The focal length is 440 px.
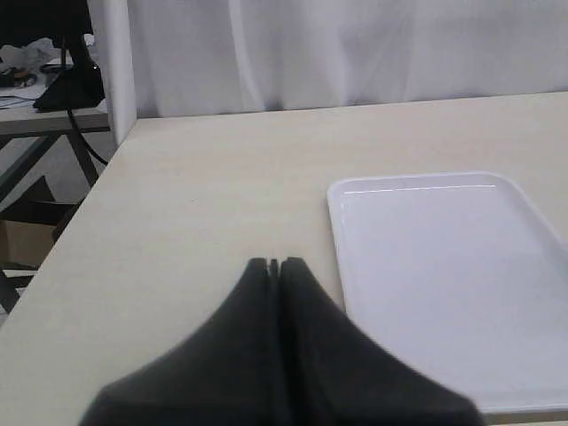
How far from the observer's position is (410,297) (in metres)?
0.349

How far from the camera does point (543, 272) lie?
363mm

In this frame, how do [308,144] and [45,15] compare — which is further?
[45,15]

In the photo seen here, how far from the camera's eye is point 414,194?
1.523 feet

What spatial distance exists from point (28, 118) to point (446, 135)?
661 millimetres

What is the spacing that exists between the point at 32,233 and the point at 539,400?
123.9 centimetres

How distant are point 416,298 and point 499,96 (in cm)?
45.4

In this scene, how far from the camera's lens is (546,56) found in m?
0.641

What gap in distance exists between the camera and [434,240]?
1.319 feet

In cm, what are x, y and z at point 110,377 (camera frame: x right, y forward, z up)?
(-12.1, 31.0, -13.0)

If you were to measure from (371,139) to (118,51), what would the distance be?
0.359 metres

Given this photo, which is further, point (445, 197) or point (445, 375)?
point (445, 197)

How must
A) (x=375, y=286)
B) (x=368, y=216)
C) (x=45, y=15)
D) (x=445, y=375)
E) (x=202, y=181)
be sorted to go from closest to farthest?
1. (x=445, y=375)
2. (x=375, y=286)
3. (x=368, y=216)
4. (x=202, y=181)
5. (x=45, y=15)

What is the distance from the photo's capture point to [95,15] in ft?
1.906

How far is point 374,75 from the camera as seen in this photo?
654mm

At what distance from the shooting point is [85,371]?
31.6 cm

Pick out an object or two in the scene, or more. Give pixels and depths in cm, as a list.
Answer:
- tray (443,283): 35.9 cm

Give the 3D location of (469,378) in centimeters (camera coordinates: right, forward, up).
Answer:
(12.4, 29.0, -12.2)
